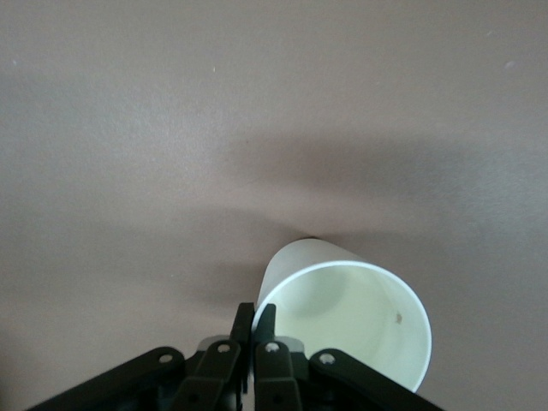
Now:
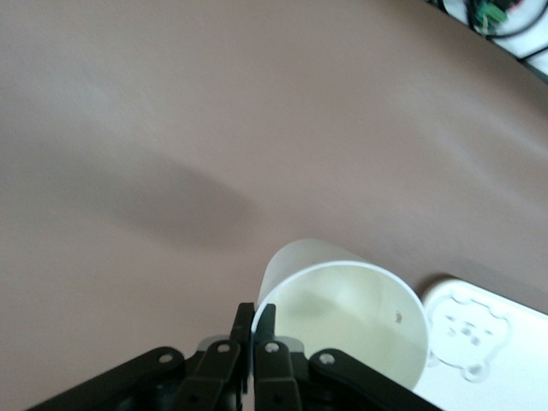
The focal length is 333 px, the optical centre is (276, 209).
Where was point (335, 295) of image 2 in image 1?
moved
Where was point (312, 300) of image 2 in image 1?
moved
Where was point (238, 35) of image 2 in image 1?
out of view
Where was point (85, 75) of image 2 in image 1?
[362, 187]
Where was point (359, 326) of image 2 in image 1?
moved
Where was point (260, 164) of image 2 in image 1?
out of view
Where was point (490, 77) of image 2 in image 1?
out of view
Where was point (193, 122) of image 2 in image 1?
[518, 207]
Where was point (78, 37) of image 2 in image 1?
[345, 139]
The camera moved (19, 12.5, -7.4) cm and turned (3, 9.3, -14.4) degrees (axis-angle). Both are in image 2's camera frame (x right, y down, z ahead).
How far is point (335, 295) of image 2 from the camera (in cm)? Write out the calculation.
Match in image 1: it moved, so can't triangulate
Estimated depth ≈ 21.7 cm
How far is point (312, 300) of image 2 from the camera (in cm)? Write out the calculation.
Match in image 1: it moved, so can't triangulate
Estimated depth ≈ 21.8 cm
